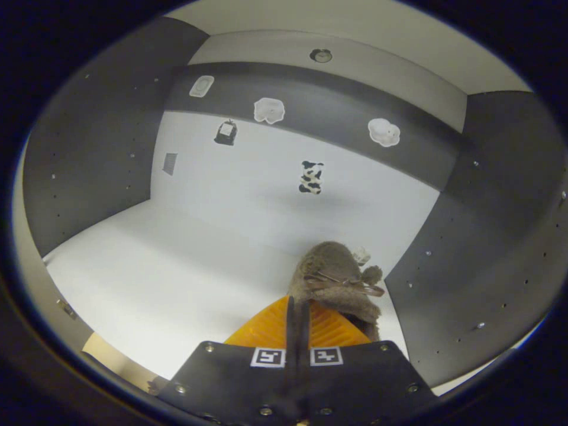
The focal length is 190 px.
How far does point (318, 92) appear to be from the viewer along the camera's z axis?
20.7 cm

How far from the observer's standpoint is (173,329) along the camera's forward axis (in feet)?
0.419

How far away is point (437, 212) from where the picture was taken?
0.216m

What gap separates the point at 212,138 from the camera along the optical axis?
0.262m

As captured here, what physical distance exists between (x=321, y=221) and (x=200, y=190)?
0.688 ft

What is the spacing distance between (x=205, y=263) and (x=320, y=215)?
0.606 feet

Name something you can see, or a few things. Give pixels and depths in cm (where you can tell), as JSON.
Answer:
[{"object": "brown fluffy shoe", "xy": [338, 273]}, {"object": "back panel", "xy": [249, 171], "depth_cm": 27.3}]

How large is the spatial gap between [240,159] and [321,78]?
18.1 centimetres

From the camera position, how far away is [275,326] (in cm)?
9.1

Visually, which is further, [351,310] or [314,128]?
[314,128]

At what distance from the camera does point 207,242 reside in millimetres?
286

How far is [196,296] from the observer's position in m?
0.182

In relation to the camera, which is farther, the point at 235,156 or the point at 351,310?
the point at 235,156

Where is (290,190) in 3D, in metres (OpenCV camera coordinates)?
(0.009, -0.037, 0.272)

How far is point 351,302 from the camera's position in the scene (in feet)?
0.386

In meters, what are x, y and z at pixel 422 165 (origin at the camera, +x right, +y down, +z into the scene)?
(0.201, -0.081, 0.214)

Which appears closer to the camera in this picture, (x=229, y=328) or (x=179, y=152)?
(x=229, y=328)

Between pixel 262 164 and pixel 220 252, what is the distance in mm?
162
